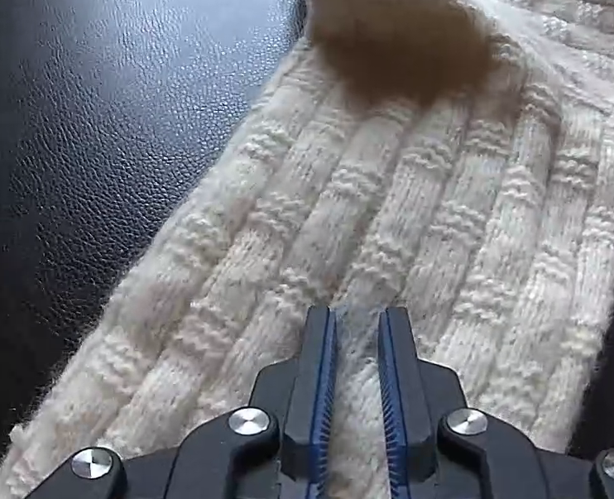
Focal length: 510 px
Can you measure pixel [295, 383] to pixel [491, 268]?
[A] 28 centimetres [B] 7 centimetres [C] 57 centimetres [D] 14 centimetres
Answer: B
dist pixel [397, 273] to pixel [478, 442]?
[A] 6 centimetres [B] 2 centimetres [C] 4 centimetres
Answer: A
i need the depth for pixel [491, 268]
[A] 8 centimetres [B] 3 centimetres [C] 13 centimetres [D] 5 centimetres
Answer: C
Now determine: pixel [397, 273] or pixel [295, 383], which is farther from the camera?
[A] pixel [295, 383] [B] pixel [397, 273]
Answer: B
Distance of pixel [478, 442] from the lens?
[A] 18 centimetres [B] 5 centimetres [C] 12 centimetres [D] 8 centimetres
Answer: D
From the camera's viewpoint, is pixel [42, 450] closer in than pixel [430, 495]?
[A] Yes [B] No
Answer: B
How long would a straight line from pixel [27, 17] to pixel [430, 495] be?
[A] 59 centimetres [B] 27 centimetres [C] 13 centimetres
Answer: B
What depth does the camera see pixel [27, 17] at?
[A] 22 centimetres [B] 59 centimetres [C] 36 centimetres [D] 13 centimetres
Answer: A
